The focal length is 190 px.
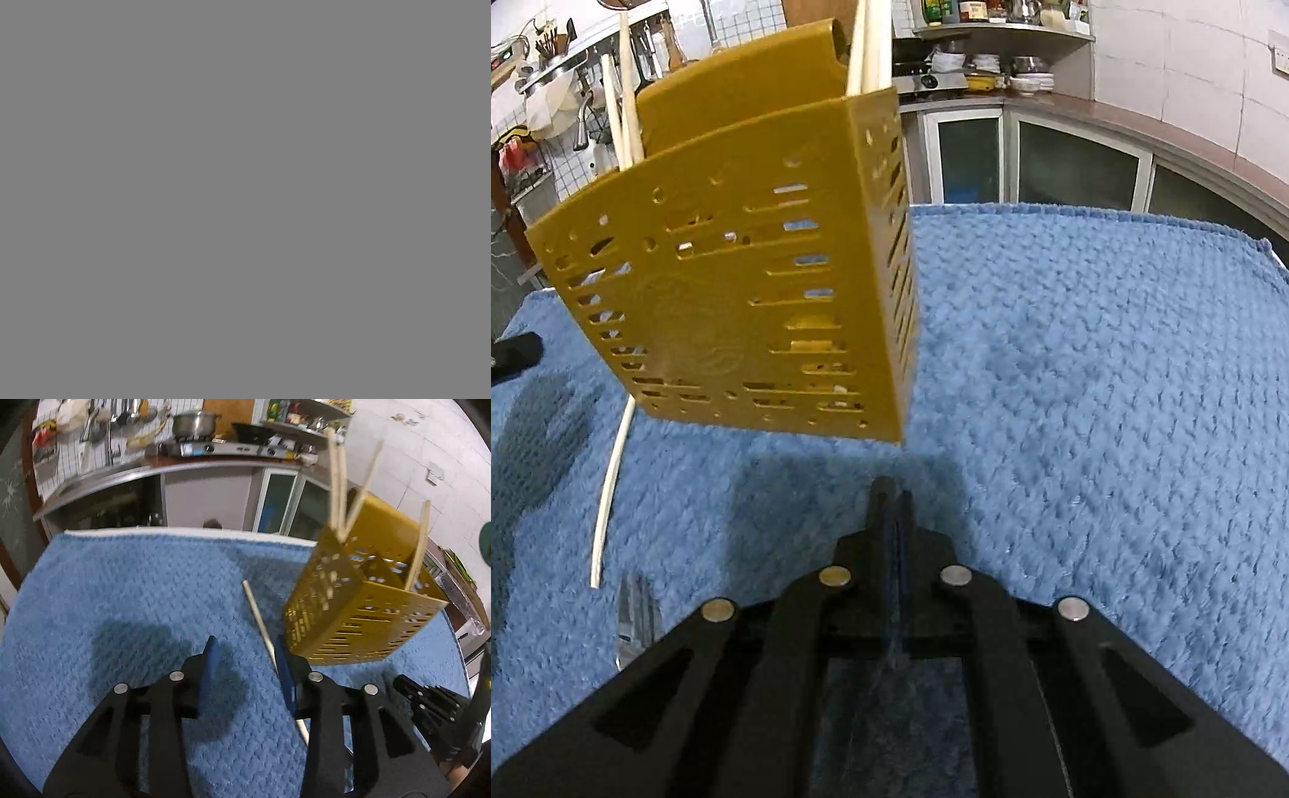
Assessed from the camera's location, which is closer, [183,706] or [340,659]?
[183,706]

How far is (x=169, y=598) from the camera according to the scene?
0.705 feet

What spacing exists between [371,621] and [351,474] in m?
1.714

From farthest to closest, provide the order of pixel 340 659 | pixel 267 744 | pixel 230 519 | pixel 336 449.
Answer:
pixel 230 519, pixel 340 659, pixel 267 744, pixel 336 449

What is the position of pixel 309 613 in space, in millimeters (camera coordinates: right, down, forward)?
(57, 17, 161)

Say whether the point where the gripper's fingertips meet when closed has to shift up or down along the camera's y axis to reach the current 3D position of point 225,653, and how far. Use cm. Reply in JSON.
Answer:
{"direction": "down", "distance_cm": 2.4}

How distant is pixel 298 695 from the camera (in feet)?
0.231

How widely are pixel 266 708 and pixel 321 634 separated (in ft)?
0.288

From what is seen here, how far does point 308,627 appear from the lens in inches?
6.22

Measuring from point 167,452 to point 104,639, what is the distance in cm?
108.5

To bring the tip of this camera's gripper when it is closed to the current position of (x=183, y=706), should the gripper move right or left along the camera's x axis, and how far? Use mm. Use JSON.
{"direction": "left", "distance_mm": 25}

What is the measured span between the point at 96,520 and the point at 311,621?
42.44 inches

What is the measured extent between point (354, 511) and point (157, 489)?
0.856m

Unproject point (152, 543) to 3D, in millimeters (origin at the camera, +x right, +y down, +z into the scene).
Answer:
(-151, -84, 275)

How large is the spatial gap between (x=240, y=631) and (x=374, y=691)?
0.512 feet

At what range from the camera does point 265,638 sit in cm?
20.2

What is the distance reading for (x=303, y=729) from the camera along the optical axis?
0.142 meters

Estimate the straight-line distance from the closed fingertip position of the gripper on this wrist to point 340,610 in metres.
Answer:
0.070

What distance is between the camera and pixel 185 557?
10.45 inches

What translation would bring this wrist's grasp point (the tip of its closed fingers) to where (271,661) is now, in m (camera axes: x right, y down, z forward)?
(0.027, 0.034, 0.057)

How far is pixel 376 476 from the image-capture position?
40.39 inches

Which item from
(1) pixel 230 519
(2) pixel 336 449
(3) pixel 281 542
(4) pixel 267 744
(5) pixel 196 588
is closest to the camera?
(2) pixel 336 449

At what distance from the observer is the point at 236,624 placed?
209 mm

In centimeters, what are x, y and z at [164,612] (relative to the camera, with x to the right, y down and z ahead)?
(-9.2, 2.0, 20.2)

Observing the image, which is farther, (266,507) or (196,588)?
(266,507)

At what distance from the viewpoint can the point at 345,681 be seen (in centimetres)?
18.1

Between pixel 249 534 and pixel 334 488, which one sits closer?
pixel 334 488
